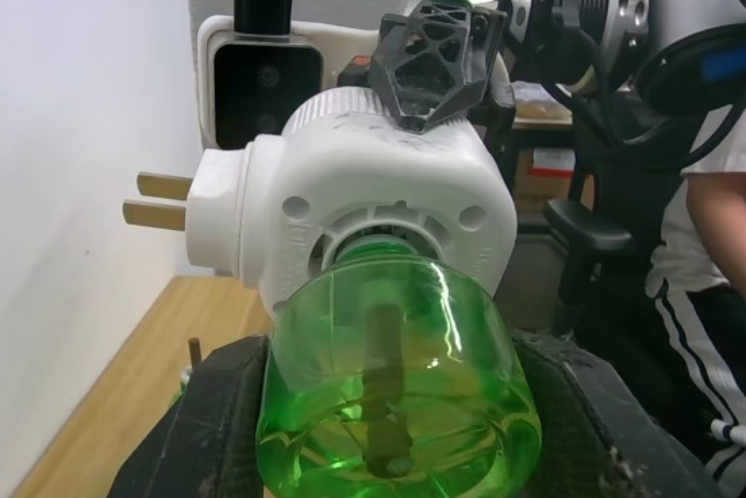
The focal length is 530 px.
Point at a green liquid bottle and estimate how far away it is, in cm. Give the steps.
Location: (400, 425)
Endpoints: (265, 387), (527, 387)
Size in pixels = 527 - 265 = 262 px
Physical size ~ 3.8 cm
Depth = focal length * physical size / size in pixels = 530 * 3.8 / 262 = 7.7 cm
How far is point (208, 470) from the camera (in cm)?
6.0
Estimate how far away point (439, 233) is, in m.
0.109
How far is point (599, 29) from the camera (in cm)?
26.2
